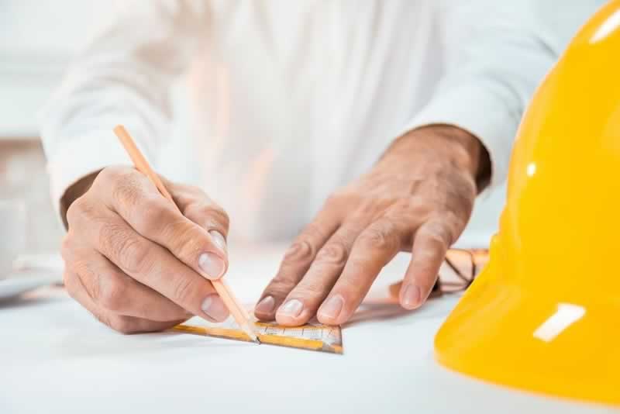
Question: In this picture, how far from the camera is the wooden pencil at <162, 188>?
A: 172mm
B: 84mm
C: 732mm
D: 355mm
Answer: C

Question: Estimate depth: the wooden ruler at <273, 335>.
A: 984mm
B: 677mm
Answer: B

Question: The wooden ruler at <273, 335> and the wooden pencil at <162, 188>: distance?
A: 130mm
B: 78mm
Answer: A

